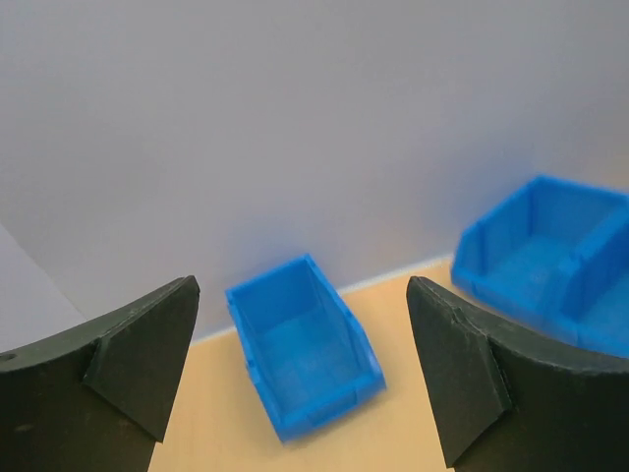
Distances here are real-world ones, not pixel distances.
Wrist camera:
**dist the spot at pixel (178,93) to the spot at pixel (393,281)? Answer in a sentence.**
It's about 433 millimeters.

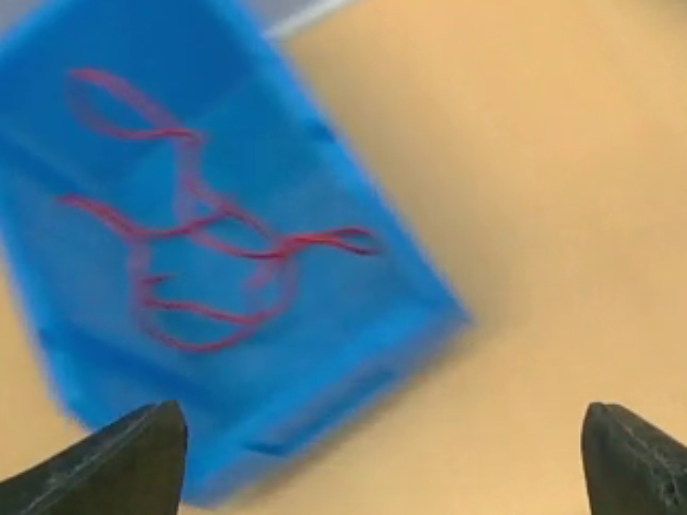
**dist the spot at pixel (128,92) to the spot at pixel (84,171)? Answer in a sentence.**
It's about 55 millimeters.

